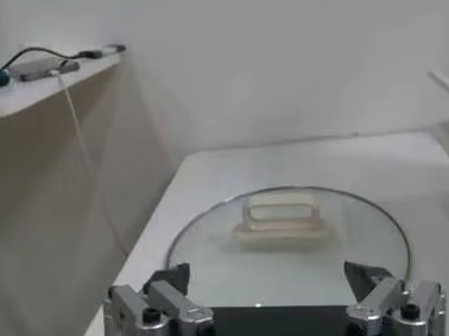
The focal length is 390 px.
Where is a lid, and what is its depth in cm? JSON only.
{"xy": [266, 247], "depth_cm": 47.3}
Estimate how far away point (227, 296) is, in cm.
40.9
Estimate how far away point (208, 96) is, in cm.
75.4
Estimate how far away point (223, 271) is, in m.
0.447
